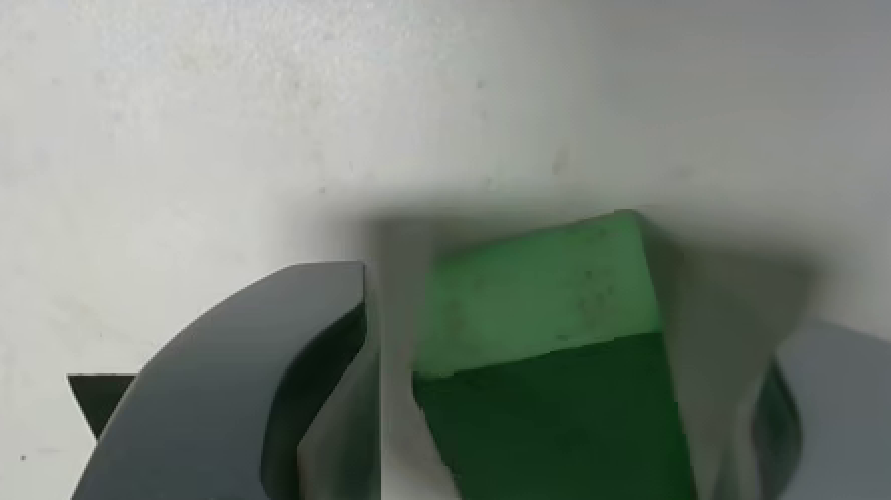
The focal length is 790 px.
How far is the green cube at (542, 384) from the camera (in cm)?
12.0
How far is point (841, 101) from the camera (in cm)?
12.6
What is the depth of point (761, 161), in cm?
13.4
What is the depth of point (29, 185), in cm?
16.1
